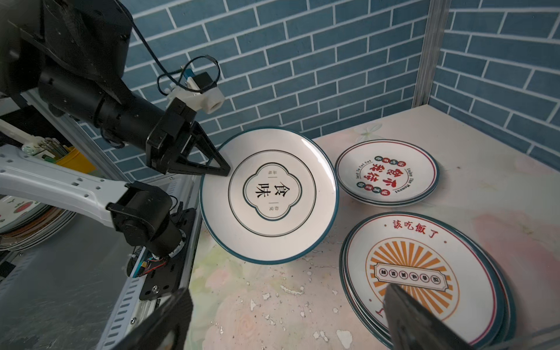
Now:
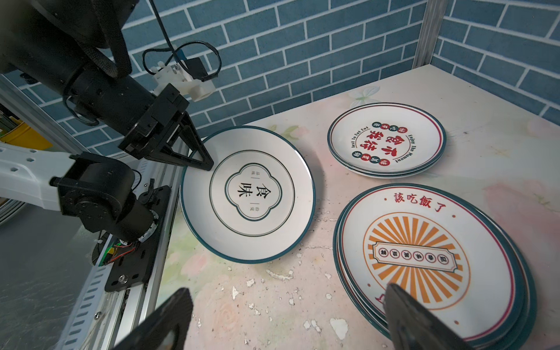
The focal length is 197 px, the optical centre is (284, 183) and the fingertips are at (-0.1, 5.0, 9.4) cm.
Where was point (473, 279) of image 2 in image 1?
[462, 298]
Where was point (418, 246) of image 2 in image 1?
[414, 268]
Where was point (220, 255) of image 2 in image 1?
[239, 257]
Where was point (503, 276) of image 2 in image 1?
[487, 296]
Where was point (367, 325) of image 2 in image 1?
[370, 336]
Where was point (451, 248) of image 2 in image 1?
[443, 270]
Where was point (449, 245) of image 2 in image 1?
[441, 267]
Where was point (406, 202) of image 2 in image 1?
[403, 229]
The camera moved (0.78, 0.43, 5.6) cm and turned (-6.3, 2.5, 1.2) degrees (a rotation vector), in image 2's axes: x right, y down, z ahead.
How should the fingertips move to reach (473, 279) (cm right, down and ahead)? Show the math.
Same point in image 1: (462, 298)
Lens distortion: small
With the camera's turn undone = (462, 298) rotated by (6.3, -2.5, -1.2) degrees = (440, 264)
Parallax in x = 440 - 473 = -33 px
Pixels from centre = 440 - 284 = 156 px
Depth = (focal length × move right - pixels from centre × move ahead) / parallax = (197 × 0.78 - 156 × 5.6) / (-33) = (153.66 - 873.6) / (-33) = -719.94 / (-33) = 21.8 cm
Right of the camera ≈ 21.0 cm
Down from the camera ≈ 10.0 cm
Offset = (right, down, depth) - fingertips = (21.0, 10.0, 21.8) - (-0.1, 5.0, 9.4) = (21.1, 5.0, 12.4) cm
Is that point where the fingertips would close? no
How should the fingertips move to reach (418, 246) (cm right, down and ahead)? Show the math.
Same point in image 1: (414, 268)
Lens distortion: small
With the camera's turn undone = (414, 268) rotated by (6.3, -2.5, -1.2) degrees = (399, 239)
Parallax in x = 399 - 418 = -19 px
Pixels from centre = 399 - 284 = 115 px
Depth = (focal length × move right - pixels from centre × move ahead) / parallax = (197 × 0.78 - 115 × 5.6) / (-19) = (153.66 - 644) / (-19) = -490.34 / (-19) = 25.8 cm
Right of the camera ≈ 17.5 cm
Down from the camera ≈ 7.8 cm
Offset = (right, down, depth) - fingertips = (17.5, 7.8, 25.8) - (-0.1, 5.0, 9.4) = (17.6, 2.8, 16.4) cm
Is that point where the fingertips would close? no
